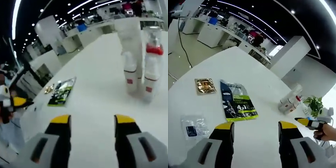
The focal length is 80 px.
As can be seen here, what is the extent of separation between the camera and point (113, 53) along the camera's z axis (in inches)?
15.72

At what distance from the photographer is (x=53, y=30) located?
11.565 feet

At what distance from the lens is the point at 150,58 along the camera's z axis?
10.1cm

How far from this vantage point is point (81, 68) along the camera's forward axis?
1.396ft

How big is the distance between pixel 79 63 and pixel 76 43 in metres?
3.44

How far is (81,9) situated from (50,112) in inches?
240.85

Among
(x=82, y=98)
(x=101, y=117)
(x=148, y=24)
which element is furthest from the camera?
(x=148, y=24)

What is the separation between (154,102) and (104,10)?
19.893 ft

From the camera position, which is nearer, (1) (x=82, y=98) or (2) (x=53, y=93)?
(1) (x=82, y=98)

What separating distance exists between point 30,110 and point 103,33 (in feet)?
9.50

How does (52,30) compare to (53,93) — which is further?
(52,30)

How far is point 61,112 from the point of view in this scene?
0.889 ft

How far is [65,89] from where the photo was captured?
0.35 m

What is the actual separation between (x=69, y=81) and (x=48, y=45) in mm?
4428

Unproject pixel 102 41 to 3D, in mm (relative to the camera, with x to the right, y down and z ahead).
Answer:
(159, -376, 639)

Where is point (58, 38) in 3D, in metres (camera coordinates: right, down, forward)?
(-1.451, -2.391, 3.765)

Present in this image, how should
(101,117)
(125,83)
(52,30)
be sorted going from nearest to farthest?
(101,117)
(125,83)
(52,30)

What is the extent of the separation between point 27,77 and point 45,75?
64.3 cm

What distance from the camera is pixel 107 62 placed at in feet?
1.19

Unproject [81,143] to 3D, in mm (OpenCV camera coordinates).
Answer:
(-10, 148, 164)

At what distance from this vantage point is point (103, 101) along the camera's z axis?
0.23 m

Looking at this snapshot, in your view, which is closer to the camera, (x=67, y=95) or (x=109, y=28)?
(x=67, y=95)

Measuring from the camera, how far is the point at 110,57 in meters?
0.38
